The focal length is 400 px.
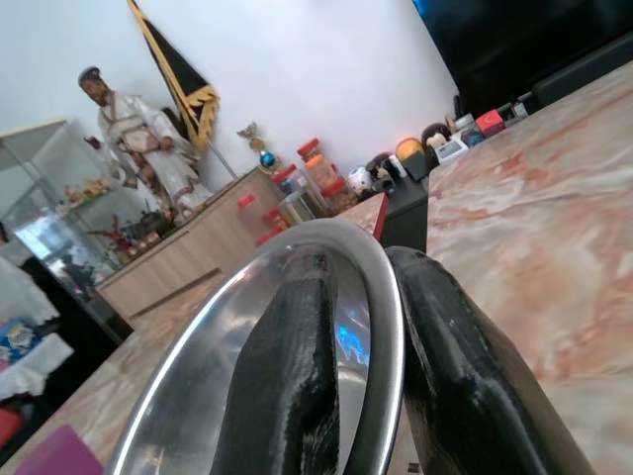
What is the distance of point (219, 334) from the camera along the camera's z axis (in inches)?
6.46

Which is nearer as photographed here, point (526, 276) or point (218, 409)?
point (218, 409)

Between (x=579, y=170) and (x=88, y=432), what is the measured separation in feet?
2.858

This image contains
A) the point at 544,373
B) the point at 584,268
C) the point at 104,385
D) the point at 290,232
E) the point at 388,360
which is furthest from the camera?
the point at 104,385

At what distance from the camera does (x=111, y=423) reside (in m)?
0.687

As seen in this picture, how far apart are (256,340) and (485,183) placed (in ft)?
1.946

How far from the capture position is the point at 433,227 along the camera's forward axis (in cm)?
57.6

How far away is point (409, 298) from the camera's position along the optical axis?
0.077m

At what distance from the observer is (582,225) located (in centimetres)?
37.3

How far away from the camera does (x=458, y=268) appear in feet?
1.450

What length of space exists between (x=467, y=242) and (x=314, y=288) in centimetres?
44.0

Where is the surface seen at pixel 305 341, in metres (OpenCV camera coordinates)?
(-0.002, 0.018, 0.066)

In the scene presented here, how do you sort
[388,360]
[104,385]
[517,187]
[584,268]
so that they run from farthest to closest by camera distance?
1. [104,385]
2. [517,187]
3. [584,268]
4. [388,360]

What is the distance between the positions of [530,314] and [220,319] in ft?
0.871

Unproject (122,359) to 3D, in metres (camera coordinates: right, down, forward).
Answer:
(-0.492, 0.326, 1.010)

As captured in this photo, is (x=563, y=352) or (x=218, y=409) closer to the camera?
(x=218, y=409)

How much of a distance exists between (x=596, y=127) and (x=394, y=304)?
1.963ft

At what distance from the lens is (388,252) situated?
0.100 m

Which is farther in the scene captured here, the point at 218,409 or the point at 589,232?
the point at 589,232

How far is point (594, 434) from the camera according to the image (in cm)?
21.7

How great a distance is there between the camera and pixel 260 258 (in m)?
0.153

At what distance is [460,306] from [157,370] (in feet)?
0.438

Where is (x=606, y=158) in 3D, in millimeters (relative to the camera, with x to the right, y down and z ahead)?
(329, -82, 446)
